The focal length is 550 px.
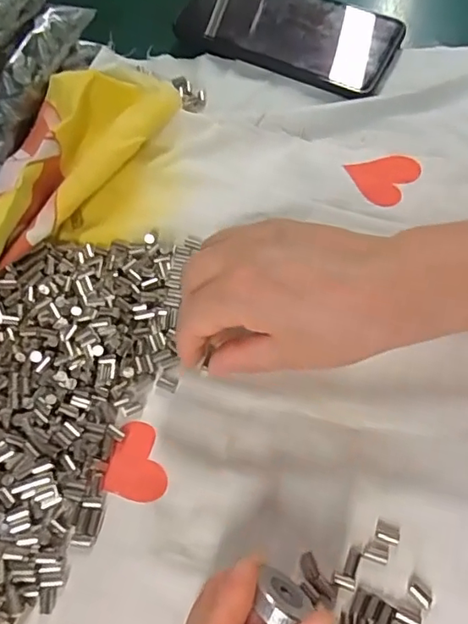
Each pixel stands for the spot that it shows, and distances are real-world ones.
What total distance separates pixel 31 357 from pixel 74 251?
3.00 inches

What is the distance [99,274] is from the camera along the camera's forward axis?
1.093 ft

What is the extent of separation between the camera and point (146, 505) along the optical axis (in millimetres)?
281

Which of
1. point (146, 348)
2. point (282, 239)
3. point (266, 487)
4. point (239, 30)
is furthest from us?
point (239, 30)

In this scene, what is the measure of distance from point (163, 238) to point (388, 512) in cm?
20.0

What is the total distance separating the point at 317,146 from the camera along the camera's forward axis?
14.22 inches

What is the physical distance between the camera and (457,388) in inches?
11.41

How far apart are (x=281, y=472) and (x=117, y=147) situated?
0.716 ft

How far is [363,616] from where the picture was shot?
25.2 centimetres

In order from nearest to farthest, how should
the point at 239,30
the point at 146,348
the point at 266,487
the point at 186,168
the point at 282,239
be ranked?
the point at 282,239
the point at 266,487
the point at 146,348
the point at 186,168
the point at 239,30

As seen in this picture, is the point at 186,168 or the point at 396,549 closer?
the point at 396,549

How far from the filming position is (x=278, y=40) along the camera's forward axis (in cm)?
39.4

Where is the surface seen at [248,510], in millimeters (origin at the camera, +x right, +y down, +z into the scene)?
(7, 96, 275)

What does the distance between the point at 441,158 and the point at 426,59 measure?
92 millimetres

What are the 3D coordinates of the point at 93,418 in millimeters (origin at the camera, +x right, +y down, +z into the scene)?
(-75, 56, 298)

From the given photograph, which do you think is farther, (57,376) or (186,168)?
(186,168)

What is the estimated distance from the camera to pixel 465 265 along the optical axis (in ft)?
0.779

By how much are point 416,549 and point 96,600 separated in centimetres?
15.2

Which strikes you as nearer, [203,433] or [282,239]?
[282,239]

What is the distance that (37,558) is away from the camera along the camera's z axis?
27.0 cm

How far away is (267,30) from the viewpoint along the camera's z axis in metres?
0.396

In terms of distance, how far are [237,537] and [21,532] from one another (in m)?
0.105

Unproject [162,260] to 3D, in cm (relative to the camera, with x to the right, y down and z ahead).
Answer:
(-4.4, -3.3, 33.5)
